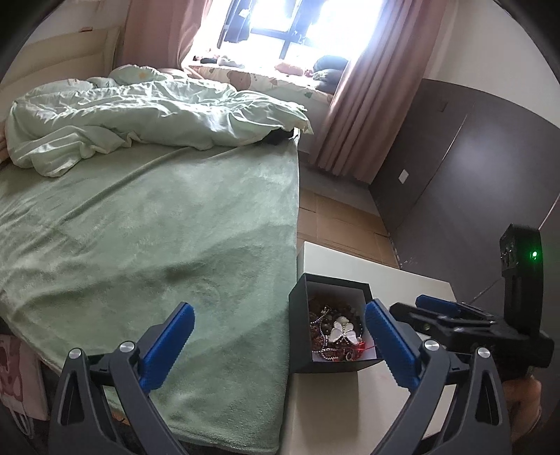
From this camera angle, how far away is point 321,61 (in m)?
1.414

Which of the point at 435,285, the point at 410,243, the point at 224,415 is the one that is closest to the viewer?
the point at 224,415

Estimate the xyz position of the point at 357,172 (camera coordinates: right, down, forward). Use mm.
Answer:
(667, -582, 1711)

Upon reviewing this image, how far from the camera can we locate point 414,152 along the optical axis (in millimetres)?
1211

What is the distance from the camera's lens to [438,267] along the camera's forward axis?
2.811 feet

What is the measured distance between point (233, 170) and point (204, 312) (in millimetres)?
374

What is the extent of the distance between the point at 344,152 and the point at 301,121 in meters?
0.933

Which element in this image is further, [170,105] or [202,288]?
[170,105]

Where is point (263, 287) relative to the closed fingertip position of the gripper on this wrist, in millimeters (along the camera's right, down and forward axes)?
(-24, 33, 174)

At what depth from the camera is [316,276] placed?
272mm

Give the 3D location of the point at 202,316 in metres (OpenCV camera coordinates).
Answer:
(-0.099, 0.097, 0.249)

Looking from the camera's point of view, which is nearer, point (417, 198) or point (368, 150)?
point (417, 198)

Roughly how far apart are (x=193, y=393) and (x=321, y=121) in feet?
5.964

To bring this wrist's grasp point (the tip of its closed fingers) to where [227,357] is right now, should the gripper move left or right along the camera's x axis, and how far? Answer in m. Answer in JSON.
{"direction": "left", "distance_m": 0.061}

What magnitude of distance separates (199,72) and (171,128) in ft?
4.509

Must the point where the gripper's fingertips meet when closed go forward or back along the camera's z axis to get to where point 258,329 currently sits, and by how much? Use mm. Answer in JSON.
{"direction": "forward", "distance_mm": 125}

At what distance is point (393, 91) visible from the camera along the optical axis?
45.96 inches

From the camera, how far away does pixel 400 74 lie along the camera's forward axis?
1.056 m

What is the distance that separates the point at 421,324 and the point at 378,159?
1795 mm

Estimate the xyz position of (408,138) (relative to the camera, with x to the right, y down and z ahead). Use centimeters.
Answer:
(97.2, -77.2, 128.9)

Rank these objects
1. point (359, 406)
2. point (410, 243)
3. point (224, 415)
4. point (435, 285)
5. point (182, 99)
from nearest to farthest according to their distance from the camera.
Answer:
point (224, 415), point (359, 406), point (435, 285), point (182, 99), point (410, 243)

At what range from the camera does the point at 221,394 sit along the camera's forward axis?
18.5 cm

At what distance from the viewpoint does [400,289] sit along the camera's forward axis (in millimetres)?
391

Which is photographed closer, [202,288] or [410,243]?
[202,288]

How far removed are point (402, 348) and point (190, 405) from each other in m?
0.218

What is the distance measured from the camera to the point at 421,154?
1.128 meters

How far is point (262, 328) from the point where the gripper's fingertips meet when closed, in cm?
15.1
